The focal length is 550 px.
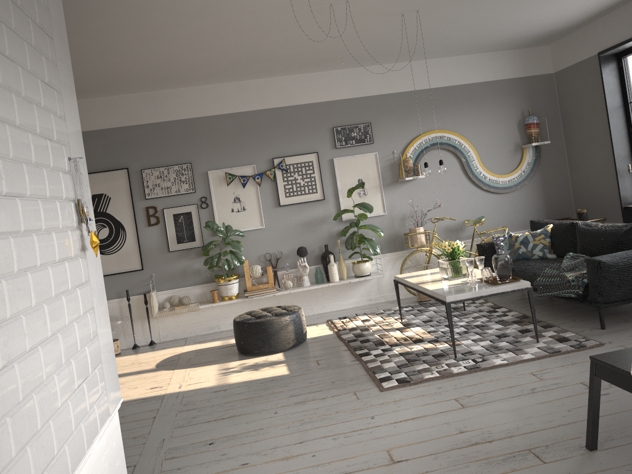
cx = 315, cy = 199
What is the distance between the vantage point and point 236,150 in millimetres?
6739

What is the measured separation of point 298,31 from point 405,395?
3336 millimetres

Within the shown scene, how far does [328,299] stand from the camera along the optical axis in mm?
6855

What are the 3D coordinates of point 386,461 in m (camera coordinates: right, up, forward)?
(0.37, -1.37, 2.85)

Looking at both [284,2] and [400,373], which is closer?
[400,373]

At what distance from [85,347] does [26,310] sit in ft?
1.93

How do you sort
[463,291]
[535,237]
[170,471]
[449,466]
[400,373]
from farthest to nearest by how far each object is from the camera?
[535,237] → [463,291] → [400,373] → [170,471] → [449,466]

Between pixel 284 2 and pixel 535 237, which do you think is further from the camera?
pixel 535 237

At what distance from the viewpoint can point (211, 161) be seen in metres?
6.69

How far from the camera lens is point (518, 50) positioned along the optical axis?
23.9ft

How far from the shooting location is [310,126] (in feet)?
22.5

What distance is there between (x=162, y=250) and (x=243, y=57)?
252 centimetres

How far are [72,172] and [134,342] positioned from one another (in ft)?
15.1

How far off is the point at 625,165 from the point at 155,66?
5.41 meters

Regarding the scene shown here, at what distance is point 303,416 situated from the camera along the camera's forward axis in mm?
3598

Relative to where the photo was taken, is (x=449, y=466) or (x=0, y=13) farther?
(x=449, y=466)

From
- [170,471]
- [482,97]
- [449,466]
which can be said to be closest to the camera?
[449,466]

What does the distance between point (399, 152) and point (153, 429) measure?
14.7 feet

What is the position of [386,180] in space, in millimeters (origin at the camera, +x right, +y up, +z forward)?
(905, 245, 6996)

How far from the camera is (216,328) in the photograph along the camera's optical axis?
664 centimetres

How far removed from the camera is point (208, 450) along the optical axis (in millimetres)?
3303

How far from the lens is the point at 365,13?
16.1ft

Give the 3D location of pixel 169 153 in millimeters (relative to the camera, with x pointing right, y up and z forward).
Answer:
(-1777, 562, 6622)
